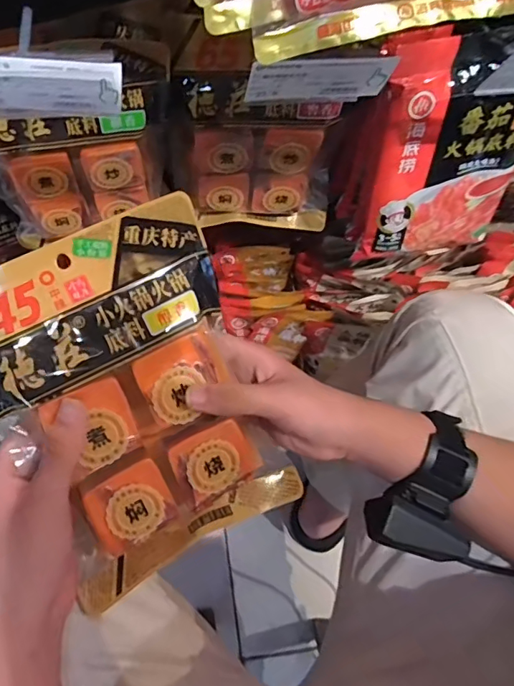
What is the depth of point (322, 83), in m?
0.318
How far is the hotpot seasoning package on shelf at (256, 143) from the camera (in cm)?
48.5
